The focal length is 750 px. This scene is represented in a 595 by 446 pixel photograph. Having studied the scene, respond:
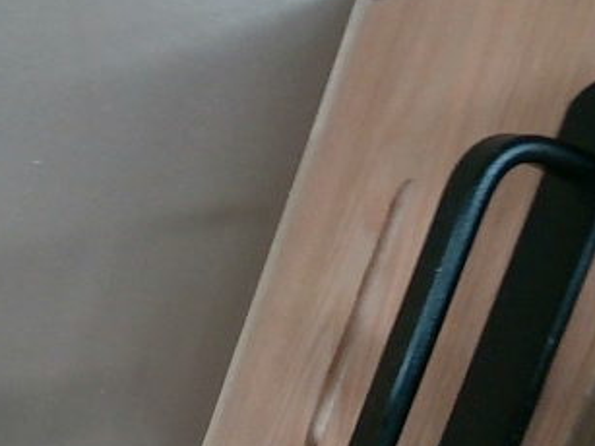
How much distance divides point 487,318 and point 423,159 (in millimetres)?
99

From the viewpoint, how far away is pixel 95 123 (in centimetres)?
40.8

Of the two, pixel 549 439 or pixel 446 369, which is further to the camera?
pixel 446 369

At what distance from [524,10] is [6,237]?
0.286 metres

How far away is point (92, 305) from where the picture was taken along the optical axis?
1.385 ft

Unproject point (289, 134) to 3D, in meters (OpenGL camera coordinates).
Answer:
(-0.005, 0.051, -0.441)

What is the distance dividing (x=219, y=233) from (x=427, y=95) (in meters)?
0.168

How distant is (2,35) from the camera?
389 millimetres

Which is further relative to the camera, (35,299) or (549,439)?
(35,299)

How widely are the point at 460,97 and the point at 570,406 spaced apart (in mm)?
137

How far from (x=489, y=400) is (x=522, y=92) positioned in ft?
0.328

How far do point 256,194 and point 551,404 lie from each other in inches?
10.85

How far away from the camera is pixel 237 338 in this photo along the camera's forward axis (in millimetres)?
449

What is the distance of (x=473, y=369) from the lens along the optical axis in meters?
0.211

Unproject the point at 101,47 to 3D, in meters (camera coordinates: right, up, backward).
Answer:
(-0.106, 0.095, -0.404)

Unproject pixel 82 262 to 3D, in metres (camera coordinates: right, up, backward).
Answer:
(-0.122, -0.023, -0.417)

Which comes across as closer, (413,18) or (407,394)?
(407,394)

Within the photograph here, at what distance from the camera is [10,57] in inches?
15.40

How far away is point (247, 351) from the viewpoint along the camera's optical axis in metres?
0.428

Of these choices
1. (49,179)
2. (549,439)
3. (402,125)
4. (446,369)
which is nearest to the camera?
(549,439)

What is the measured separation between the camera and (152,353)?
17.18 inches

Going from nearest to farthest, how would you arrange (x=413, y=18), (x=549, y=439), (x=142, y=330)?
(x=549, y=439), (x=413, y=18), (x=142, y=330)

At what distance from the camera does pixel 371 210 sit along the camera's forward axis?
1.081 feet
